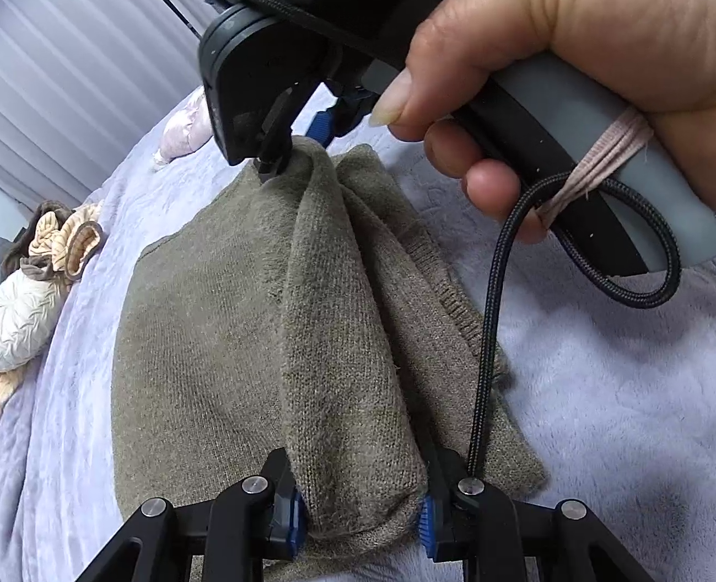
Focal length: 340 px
<question>The olive-brown knit garment at <210, 354> further away than the spot at <308, 80>?</question>
<answer>yes</answer>
<question>Compared with the spot at <225, 95>, is the spot at <538, 282> closer to the camera?</question>
<answer>no</answer>
<question>Guess how far the spot at <539, 522> is from the lens. Round it.</question>
<answer>6cm</answer>
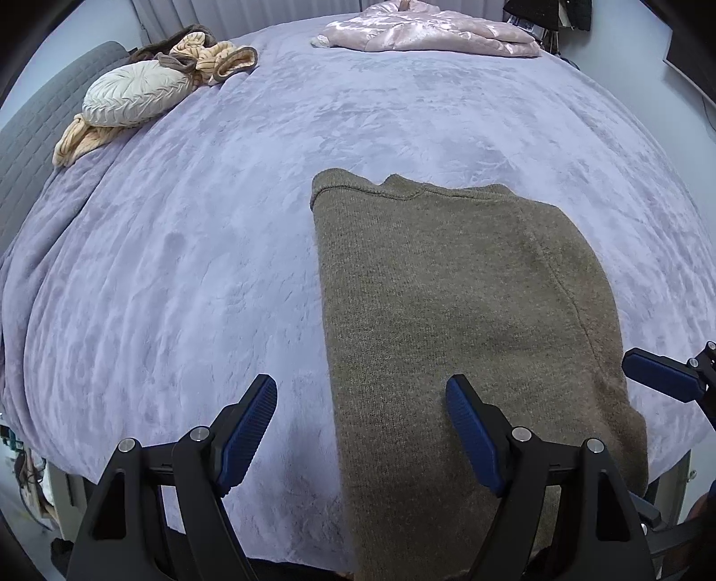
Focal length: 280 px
<question>The sweater at <466, 322> further away than the lilac plush blanket at <223, 245>?</question>
<answer>no</answer>
<question>Compared with the spot at <273, 132>, is the spot at <544, 162> closer to the camera?</question>
<answer>yes</answer>
<question>Guess how far the spot at <334, 218> is from the lens. Round it.</question>
<answer>17cm</answer>
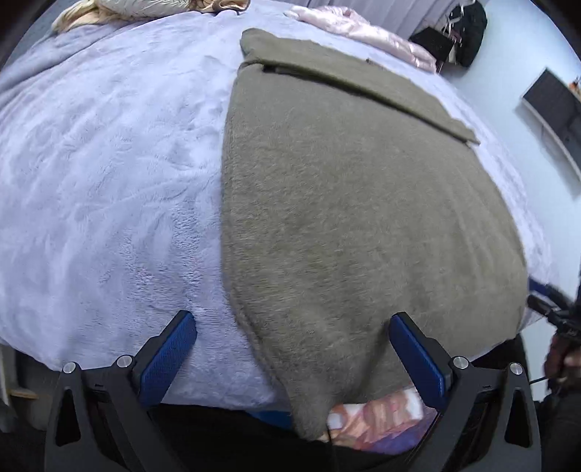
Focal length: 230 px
<question>The spot at <336, 175> further away than the patterned cloth at <379, 419>?</question>
<answer>no</answer>
<question>Guess how far the spot at <238, 161> is from the lens. Round it.</question>
<answer>13cm</answer>
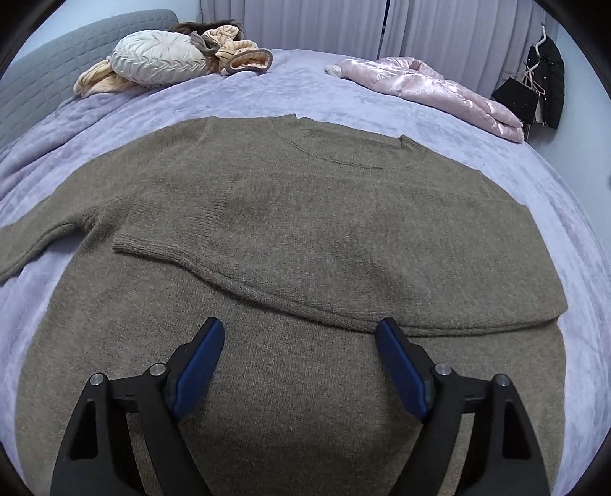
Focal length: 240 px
<question>The shiny pink jacket at <432, 86> further away than the spot at <474, 293>?</question>
<answer>yes</answer>
<question>Guess how far the spot at <455, 218> is from the lens. Round it.</question>
<answer>16cm</answer>
